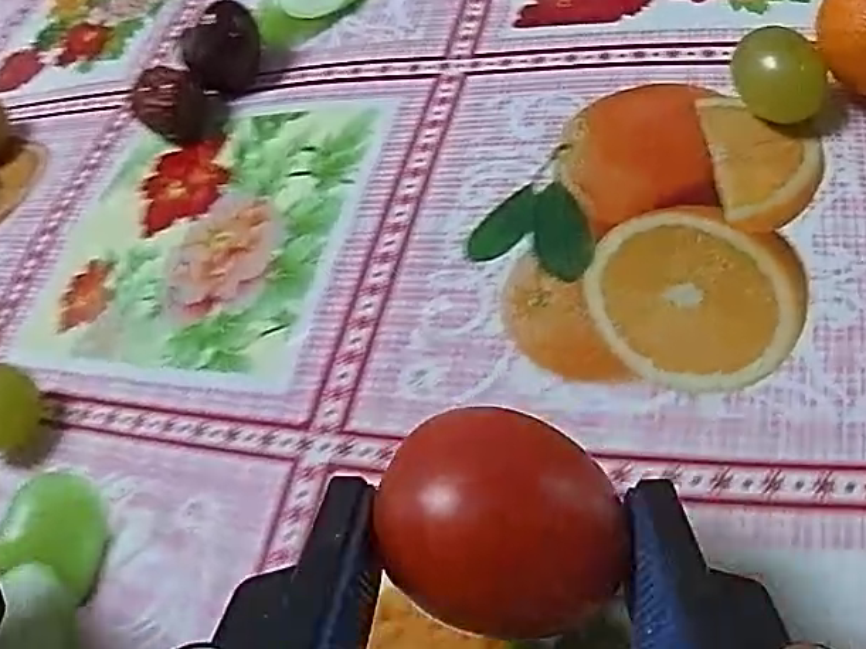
Suppose the orange near (696, 303) gets carried past the red tomato near (499, 527) to its far side. Would it go left or right across the image?
Options: left | right
left
If an editor dragged the two together until they overlapped, respecting occlusion by depth, which of the green grape near (774, 67) or the red tomato near (499, 527) would get covered?
Options: the red tomato | the green grape
the green grape
Using a heat-style depth colormap where near is light and far is dark, would the red tomato near (499, 527) or the orange near (696, 303) be the lighter patch? Answer the red tomato near (499, 527) or the orange near (696, 303).
Options: the red tomato | the orange
the red tomato
If the orange near (696, 303) were nudged toward the picture's centre line, which way would it travel, left or right?
Options: left | right
left
If you need the shorter item, which of the orange near (696, 303) or the green grape near (774, 67) should you not choose?
Options: the orange | the green grape
the orange
Looking from the camera, should the label 'the green grape near (774, 67) is on the left of the red tomato near (499, 527)' be rejected?
Options: yes | no
yes
